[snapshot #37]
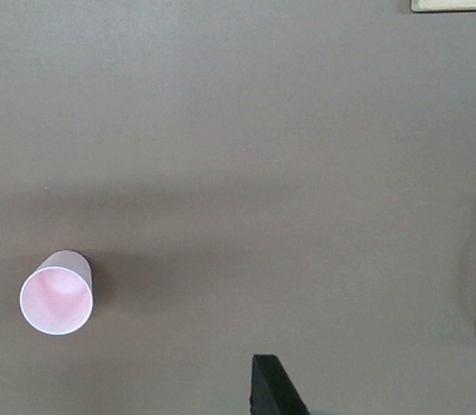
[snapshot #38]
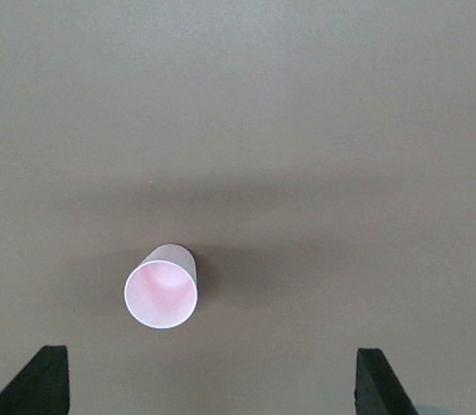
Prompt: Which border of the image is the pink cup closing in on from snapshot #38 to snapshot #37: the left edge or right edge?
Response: left edge

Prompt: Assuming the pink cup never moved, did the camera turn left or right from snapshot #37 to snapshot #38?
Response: left

